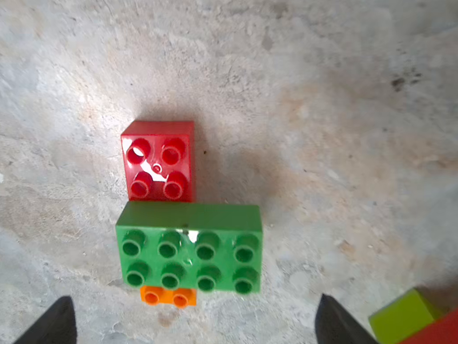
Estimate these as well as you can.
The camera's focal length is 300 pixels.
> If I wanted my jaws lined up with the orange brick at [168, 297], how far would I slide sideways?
0.5 inches left
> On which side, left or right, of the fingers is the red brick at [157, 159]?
Left
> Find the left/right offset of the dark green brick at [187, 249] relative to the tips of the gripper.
0.1 inches left
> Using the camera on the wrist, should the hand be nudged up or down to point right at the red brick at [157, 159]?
Up
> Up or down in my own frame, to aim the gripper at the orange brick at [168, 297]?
Down
